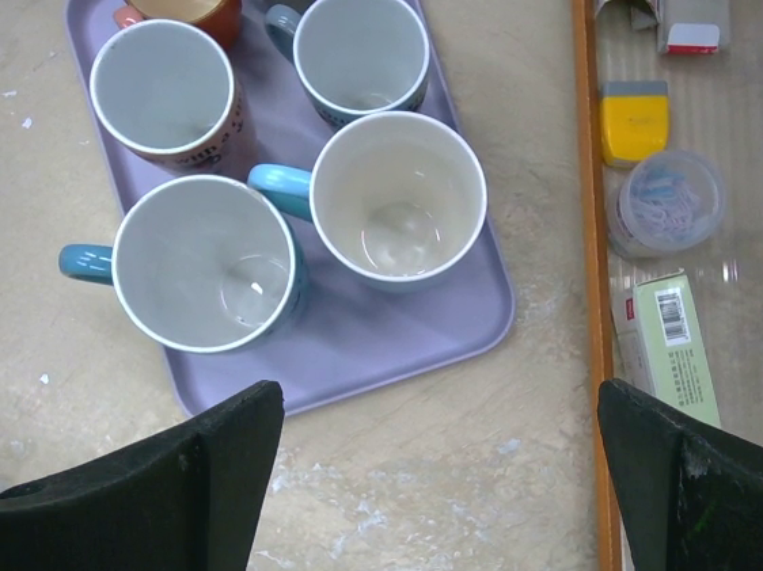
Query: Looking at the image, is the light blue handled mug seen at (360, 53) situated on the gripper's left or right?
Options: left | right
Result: left
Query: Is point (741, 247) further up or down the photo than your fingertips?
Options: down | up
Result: up
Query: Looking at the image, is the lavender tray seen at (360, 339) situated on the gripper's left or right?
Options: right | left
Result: left
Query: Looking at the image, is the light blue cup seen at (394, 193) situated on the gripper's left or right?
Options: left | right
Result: left
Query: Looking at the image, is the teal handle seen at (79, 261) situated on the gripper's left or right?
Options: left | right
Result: left
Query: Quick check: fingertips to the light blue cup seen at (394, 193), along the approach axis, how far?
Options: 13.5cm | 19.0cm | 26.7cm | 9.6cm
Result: 19.0cm
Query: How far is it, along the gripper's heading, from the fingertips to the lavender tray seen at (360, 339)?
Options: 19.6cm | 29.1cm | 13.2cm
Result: 13.2cm
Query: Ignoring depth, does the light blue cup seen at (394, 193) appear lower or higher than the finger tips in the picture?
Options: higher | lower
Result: higher
